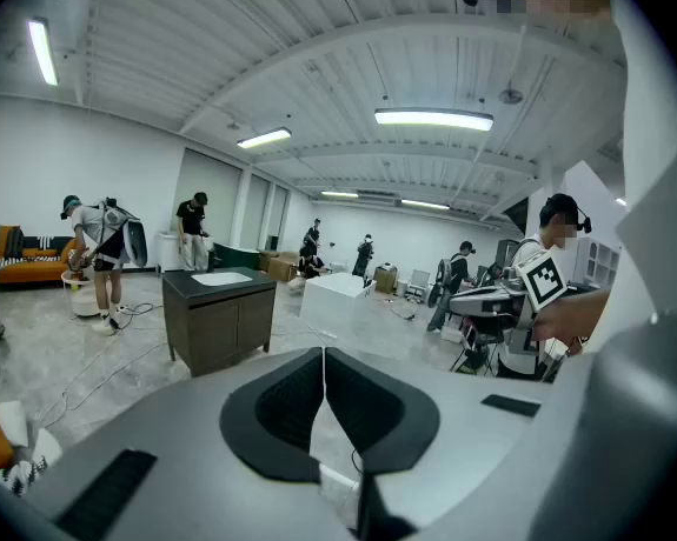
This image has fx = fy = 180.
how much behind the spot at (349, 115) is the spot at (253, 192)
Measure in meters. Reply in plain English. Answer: Looks like 2.3 metres.
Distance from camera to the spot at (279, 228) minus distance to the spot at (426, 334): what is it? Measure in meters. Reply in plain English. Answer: Depth difference is 2.8 metres.
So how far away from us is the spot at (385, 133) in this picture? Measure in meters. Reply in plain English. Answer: Depth: 2.2 metres.
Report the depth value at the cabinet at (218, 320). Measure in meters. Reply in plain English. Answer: It's roughly 1.0 metres from the lens.
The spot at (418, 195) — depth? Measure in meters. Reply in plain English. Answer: Its depth is about 4.5 metres.
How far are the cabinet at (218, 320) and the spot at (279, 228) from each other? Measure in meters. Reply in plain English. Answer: approx 5.0 metres
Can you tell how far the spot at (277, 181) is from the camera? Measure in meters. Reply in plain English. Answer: It's about 4.8 metres away.
